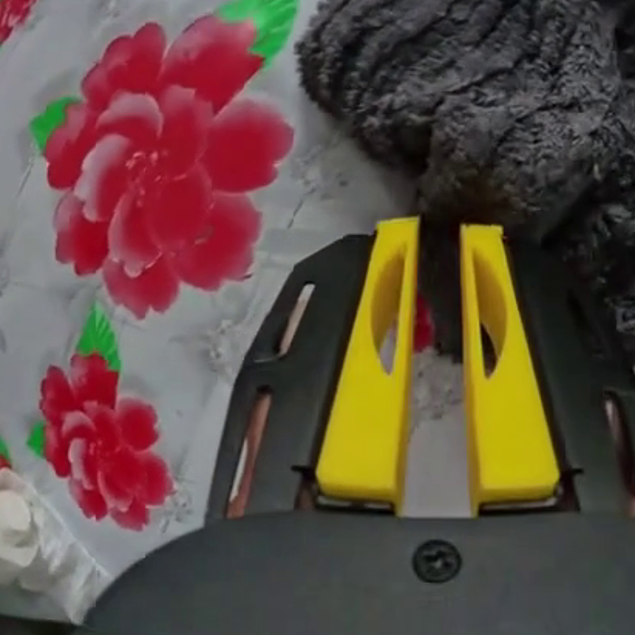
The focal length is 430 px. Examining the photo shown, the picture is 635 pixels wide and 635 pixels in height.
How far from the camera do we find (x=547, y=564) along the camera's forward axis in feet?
0.155

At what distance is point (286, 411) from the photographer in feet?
0.260

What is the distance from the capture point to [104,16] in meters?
0.250

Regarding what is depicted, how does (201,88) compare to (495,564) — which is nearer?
(495,564)

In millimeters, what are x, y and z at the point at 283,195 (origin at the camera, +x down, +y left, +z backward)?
(-62, 19, -222)

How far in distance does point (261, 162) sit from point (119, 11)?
0.171 m

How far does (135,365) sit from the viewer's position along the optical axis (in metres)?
0.261

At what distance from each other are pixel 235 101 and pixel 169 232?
82 millimetres

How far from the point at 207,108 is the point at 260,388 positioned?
0.656ft

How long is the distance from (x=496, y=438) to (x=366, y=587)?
0.033 m

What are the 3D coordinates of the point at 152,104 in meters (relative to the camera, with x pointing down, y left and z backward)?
(-0.121, 0.107, -0.240)

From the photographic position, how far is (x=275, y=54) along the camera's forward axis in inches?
8.45

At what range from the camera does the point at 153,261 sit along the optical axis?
24.9cm

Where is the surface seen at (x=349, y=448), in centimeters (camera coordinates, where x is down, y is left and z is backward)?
(2.2, -0.5, -7.3)

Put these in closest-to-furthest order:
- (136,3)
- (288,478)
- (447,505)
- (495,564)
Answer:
1. (495,564)
2. (288,478)
3. (447,505)
4. (136,3)

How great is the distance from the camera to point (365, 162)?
0.680ft

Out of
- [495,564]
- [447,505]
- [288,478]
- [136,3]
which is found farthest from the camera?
[136,3]

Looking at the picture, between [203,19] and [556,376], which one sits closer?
[556,376]

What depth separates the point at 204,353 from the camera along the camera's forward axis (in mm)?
245

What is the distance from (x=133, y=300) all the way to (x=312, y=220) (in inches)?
4.78

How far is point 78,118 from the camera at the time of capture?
10.21 inches

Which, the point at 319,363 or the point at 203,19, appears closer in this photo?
the point at 319,363
